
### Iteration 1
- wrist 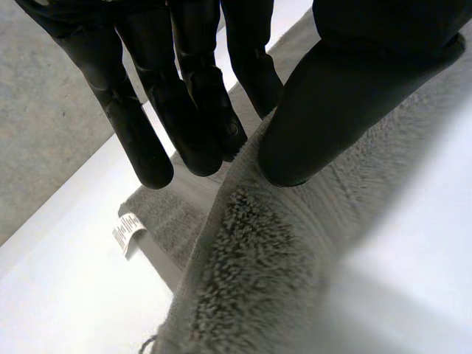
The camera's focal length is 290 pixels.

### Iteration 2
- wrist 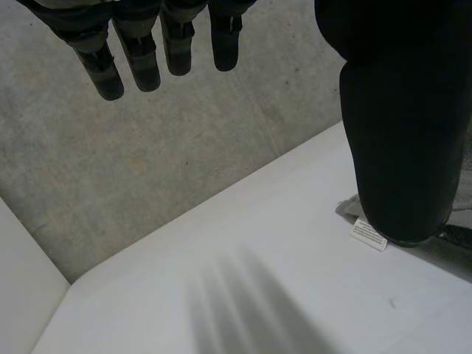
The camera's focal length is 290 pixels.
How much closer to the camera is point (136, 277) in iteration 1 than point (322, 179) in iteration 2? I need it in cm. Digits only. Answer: 17.6
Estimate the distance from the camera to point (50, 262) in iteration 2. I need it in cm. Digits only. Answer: 60.8
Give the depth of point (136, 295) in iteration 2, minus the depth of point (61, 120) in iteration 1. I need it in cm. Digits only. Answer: -16.3
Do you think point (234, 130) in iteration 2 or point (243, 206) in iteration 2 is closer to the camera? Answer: point (243, 206) in iteration 2
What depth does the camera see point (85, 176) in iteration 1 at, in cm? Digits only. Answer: 59.6
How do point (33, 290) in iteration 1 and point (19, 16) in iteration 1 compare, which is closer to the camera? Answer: point (33, 290) in iteration 1
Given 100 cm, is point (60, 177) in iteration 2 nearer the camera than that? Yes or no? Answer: Yes
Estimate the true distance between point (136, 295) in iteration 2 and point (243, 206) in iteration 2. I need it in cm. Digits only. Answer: 24.3
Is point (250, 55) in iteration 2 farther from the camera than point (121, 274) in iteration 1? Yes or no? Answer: Yes
